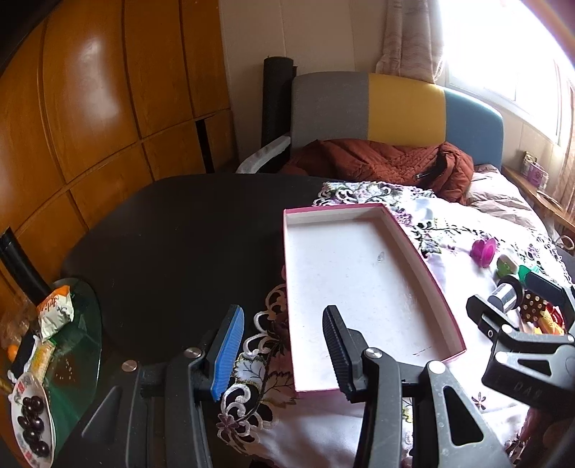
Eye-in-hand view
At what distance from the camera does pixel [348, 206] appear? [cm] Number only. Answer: 38.8
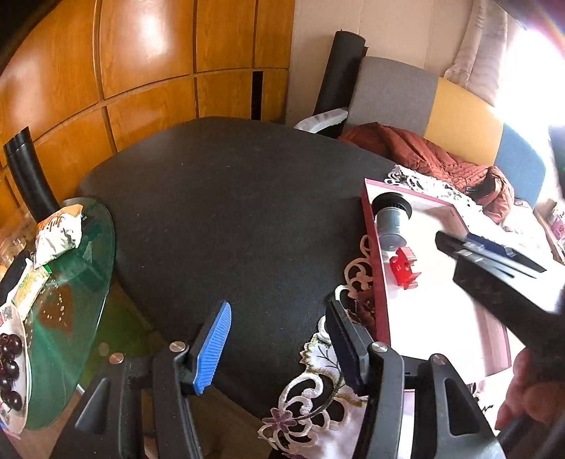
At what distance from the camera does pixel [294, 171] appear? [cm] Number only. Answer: 37.7
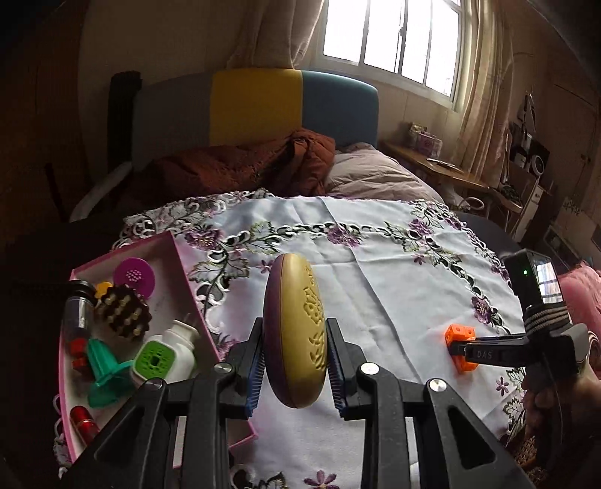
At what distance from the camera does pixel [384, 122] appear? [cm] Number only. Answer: 116.7
